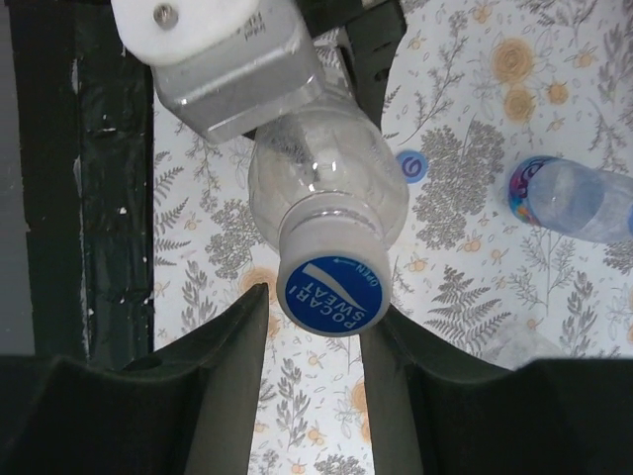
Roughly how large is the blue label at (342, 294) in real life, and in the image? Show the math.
True span ≈ 2.4 cm
Edge pixels: (285, 294), (382, 294)
Span in the image = 382 - 285 = 97 px
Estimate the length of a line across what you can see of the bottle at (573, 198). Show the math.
True span ≈ 5.5 cm
Edge pixels: (564, 233), (583, 166)
Span in the image = √((583 - 564)² + (233 - 166)²) = 70 px
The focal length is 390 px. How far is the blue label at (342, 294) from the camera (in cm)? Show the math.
Depth = focal length · true span / span in the image = 390 · 2.4 / 97 = 9.6 cm
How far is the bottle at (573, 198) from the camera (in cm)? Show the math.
Depth = focal length · true span / span in the image = 390 · 5.5 / 70 = 30.6 cm
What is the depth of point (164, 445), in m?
0.055
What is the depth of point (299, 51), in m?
0.092
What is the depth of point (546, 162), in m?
0.321
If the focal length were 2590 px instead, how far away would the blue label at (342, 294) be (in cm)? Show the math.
Depth = focal length · true span / span in the image = 2590 · 2.4 / 97 = 64.1 cm
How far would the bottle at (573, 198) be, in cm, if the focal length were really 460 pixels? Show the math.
Depth = focal length · true span / span in the image = 460 · 5.5 / 70 = 36.1 cm
